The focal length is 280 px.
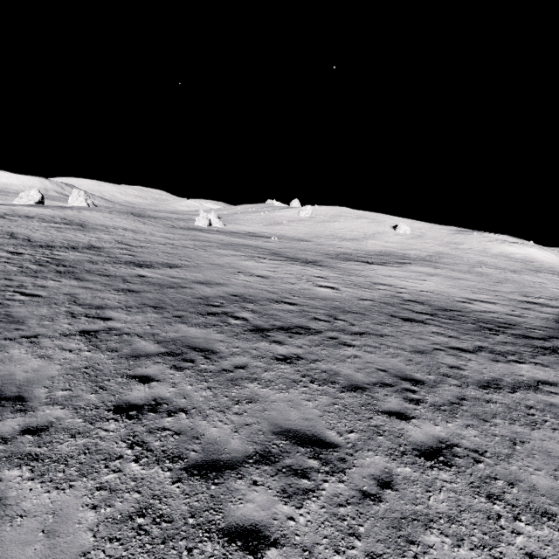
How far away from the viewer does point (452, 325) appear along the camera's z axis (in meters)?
13.7

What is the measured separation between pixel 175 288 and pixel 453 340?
42.0ft

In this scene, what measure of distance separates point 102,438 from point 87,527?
148 centimetres

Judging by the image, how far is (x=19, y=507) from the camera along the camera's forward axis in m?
3.49

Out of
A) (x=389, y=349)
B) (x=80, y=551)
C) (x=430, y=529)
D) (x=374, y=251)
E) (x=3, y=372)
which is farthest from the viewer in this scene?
(x=374, y=251)

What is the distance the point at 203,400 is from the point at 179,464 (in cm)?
159

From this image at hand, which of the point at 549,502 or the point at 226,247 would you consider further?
the point at 226,247

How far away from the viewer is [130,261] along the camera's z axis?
18906 mm

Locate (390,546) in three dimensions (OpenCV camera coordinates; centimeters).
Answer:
(143, 343, 359)

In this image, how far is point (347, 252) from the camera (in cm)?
4031

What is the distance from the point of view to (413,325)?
12898mm

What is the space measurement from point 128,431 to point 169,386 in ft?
4.58

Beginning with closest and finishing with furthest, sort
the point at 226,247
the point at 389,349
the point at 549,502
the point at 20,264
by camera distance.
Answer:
the point at 549,502 < the point at 389,349 < the point at 20,264 < the point at 226,247

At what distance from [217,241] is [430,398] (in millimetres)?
32376

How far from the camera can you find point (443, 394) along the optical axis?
735 centimetres

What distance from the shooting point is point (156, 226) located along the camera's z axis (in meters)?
43.7

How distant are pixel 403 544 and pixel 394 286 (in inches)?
786

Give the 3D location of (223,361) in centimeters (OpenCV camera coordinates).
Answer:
(-153, 222, 761)

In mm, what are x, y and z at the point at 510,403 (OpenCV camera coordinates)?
(6070, 3247, 7344)

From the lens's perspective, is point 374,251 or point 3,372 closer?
point 3,372

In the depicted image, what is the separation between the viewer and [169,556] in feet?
10.5

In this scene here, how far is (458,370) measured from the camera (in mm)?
8844

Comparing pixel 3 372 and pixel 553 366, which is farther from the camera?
pixel 553 366
